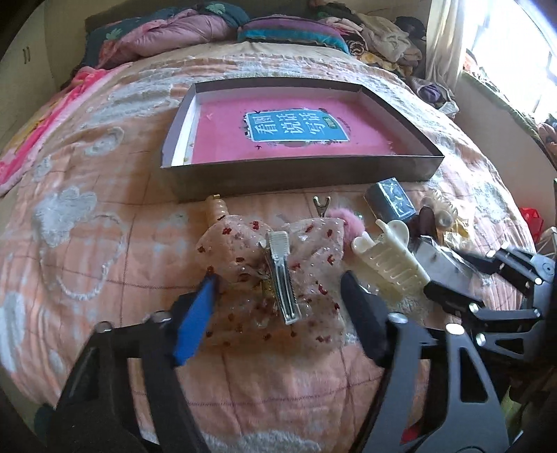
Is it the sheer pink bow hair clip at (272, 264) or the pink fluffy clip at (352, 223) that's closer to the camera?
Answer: the sheer pink bow hair clip
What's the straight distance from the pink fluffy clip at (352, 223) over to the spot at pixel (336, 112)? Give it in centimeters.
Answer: 23.5cm
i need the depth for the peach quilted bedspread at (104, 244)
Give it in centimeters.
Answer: 13.7cm
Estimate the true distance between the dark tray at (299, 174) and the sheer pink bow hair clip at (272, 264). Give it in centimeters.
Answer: 9.4cm
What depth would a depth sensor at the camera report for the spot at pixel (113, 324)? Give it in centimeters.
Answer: 10.7cm
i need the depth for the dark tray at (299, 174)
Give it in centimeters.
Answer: 17.2cm
